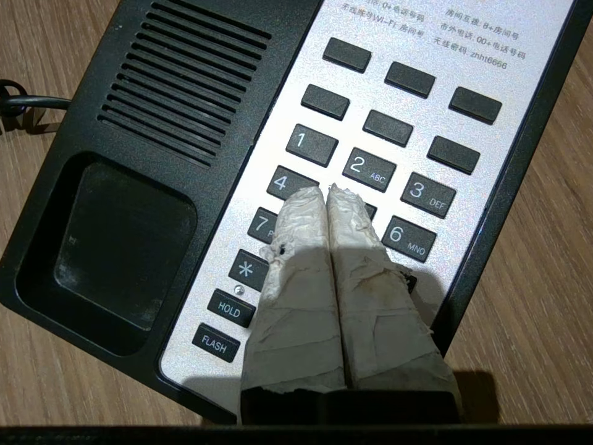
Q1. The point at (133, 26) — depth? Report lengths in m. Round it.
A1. About 0.14 m from the camera.

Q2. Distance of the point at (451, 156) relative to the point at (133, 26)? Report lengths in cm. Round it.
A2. It comes to 12 cm.

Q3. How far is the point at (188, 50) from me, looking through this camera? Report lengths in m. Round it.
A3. It's about 0.14 m away.

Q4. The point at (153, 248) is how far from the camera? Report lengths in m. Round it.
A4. 0.14 m, roughly.

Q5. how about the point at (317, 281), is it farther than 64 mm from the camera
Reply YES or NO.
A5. YES

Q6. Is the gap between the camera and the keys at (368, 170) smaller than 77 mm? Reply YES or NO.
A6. NO

